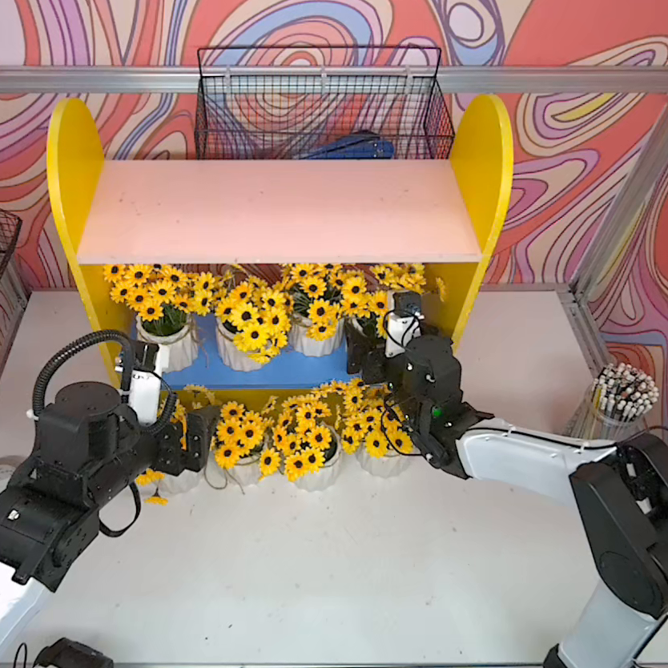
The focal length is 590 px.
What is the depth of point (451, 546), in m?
0.894
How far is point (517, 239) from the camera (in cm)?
118.8
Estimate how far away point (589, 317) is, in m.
1.242
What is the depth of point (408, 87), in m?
0.902
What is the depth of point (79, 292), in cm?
74.2
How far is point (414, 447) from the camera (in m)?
0.719
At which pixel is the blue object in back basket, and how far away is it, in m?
(364, 146), 0.903 m
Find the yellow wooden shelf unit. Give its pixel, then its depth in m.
(217, 275), 0.904 m
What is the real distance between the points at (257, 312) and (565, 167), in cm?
66.2
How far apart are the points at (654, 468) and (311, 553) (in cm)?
51.1
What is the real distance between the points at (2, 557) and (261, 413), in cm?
45.7
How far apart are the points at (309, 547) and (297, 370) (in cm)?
27.1
